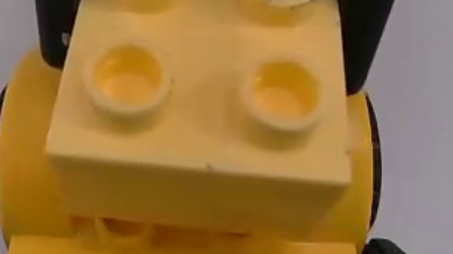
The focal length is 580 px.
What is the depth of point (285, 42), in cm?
7.2
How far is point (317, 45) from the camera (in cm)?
7.2
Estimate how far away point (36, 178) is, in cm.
8.5
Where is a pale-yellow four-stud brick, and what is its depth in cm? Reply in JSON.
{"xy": [201, 33], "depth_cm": 7.3}
